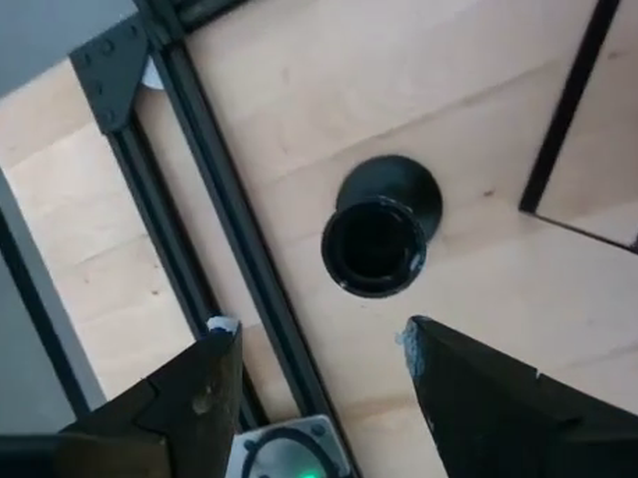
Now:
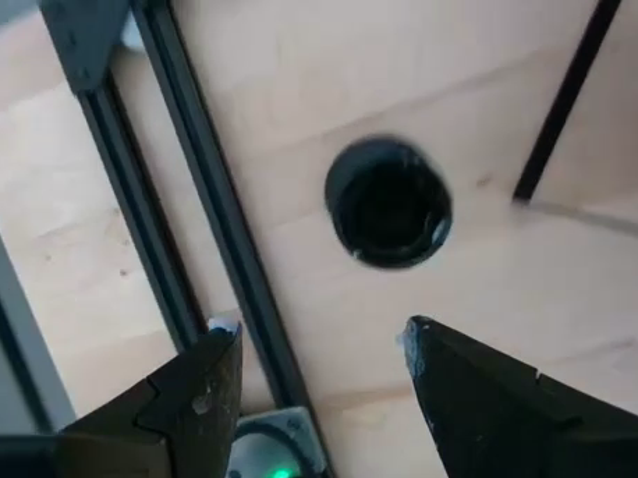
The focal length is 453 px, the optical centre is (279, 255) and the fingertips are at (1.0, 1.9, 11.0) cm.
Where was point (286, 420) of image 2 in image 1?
[310, 426]
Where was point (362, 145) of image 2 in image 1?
[370, 163]
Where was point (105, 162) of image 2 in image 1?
[132, 192]
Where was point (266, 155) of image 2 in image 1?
[280, 178]
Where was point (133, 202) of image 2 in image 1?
[159, 227]
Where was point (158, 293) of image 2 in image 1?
[185, 309]
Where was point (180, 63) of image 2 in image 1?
[196, 99]
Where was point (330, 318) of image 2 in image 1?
[348, 328]
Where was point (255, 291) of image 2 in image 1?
[275, 306]
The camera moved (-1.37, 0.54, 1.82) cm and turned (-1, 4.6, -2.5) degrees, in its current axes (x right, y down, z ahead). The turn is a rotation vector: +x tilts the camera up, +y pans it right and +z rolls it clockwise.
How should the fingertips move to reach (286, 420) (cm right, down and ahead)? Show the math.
Same point in image 1: (310, 426)
Lens distortion: small
Without the rotation = (310, 426) rotated by (1, -4.6, 2.5) degrees = (266, 417)
Disparity in x = 266 − 286 = -20 px
Pixels from centre = 266 − 279 = -13 px
Depth = (focal length × move right − pixels from centre × move ahead) ÷ disparity = (453 × (-1.37) − (-13) × 1.82) ÷ (-20) = (-620.61 − (-23.66)) ÷ (-20) = -596.95 ÷ (-20) = 29.8 cm
Right of the camera = (x − centre x) × depth ÷ focal length = (286 − 279) × 29.8 ÷ 453 = 0.5 cm
Down from the camera = (y − centre y) × depth ÷ focal length = (420 − 255) × 29.8 ÷ 453 = 10.9 cm
Offset = (right, down, depth) − fingertips = (0.5, 10.9, 29.8) − (1.0, 1.9, 11.0) = (-0.5, 9.0, 18.8) cm
Between the fingers? no
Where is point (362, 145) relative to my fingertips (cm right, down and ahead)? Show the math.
Same point in image 1: (370, 163)
Lens distortion: small
Without the rotation = (370, 163) rotated by (1, -4.6, 2.5) degrees = (337, 159)
Disparity in x = 337 − 362 = -25 px
Pixels from centre = 337 − 279 = 58 px
Depth = (focal length × move right − pixels from centre × move ahead) ÷ disparity = (453 × (-1.37) − 58 × 1.82) ÷ (-25) = (-620.61 − 105.56) ÷ (-25) = -726.17 ÷ (-25) = 29.0 cm
Right of the camera = (x − centre x) × depth ÷ focal length = (362 − 279) × 29.0 ÷ 453 = 5.3 cm
Down from the camera = (y − centre y) × depth ÷ focal length = (145 − 255) × 29.0 ÷ 453 = -7.0 cm
Offset = (right, down, depth) − fingertips = (5.3, -7.0, 29.0) − (1.0, 1.9, 11.0) = (4.3, -8.9, 18.0) cm
Between the fingers? no
